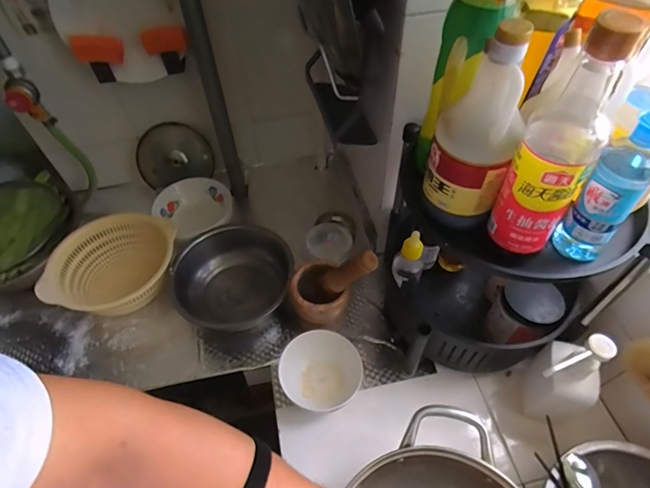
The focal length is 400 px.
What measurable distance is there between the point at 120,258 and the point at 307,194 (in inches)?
17.54

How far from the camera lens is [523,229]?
0.390m

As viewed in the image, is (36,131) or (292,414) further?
(36,131)

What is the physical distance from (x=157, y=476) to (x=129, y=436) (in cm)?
4.0

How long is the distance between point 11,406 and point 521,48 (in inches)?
17.39

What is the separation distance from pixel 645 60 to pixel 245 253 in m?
0.639

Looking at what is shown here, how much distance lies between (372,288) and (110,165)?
63.3 centimetres

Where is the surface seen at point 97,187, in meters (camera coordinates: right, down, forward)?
(-0.507, -0.126, 0.883)

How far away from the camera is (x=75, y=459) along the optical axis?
26.7 centimetres

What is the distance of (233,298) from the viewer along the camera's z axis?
2.500 ft

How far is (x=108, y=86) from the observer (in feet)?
2.275

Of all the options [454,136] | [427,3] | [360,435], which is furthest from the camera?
[360,435]

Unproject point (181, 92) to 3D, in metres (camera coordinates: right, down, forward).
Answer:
(-0.268, -0.282, 0.740)

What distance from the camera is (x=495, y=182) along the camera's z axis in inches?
15.73

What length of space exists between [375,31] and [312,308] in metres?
0.392

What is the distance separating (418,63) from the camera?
51.2 centimetres

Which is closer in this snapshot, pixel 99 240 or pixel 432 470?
pixel 432 470

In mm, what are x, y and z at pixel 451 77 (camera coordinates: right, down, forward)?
(132, -173, 412)

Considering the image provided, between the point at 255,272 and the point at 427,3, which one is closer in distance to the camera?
the point at 427,3

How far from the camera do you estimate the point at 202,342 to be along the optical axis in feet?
2.285

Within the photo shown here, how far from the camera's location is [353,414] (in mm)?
627

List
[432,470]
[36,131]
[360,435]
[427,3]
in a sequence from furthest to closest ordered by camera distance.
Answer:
[36,131]
[360,435]
[432,470]
[427,3]

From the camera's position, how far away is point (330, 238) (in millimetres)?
723
